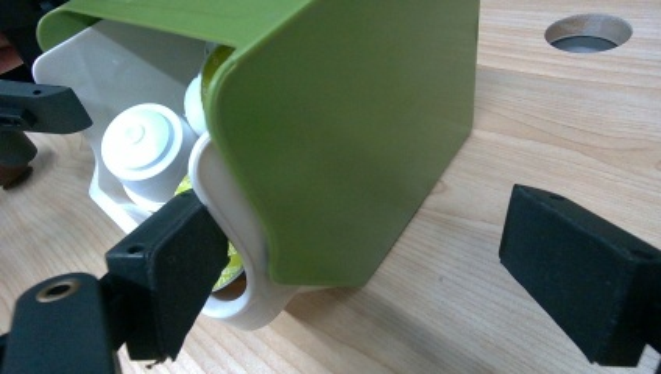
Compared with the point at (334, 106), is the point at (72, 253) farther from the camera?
yes
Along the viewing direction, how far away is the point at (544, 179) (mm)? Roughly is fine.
175
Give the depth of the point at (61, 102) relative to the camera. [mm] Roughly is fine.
144
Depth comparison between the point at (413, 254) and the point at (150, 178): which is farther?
point at (413, 254)
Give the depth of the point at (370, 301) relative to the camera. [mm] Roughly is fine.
161
